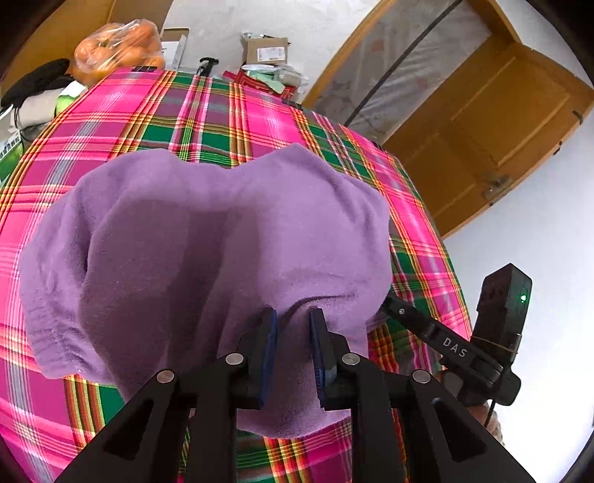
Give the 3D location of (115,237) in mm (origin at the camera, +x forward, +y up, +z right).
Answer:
(98, 10, -100)

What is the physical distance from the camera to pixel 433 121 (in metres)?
1.199

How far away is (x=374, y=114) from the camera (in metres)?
1.468

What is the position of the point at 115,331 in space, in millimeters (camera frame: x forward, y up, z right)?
(90, -41, -97)

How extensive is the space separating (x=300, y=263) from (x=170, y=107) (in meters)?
0.298

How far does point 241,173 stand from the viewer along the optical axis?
0.162 meters

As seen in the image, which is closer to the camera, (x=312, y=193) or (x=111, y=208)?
(x=111, y=208)

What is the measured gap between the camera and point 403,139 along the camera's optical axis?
146.4cm

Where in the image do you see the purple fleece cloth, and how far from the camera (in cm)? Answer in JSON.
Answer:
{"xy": [207, 237], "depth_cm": 13.5}

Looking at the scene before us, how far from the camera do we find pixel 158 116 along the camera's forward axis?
0.222m

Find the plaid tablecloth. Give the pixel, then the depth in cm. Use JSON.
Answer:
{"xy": [222, 111], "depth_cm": 28.9}

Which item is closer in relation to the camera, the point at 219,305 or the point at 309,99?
the point at 219,305

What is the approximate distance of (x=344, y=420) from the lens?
0.528ft

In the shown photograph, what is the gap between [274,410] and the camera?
0.330 feet

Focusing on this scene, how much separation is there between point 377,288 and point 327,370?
0.097m

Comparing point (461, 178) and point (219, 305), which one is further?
point (461, 178)

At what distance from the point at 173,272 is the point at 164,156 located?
0.280 ft

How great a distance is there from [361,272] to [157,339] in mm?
139

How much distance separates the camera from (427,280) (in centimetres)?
33.4
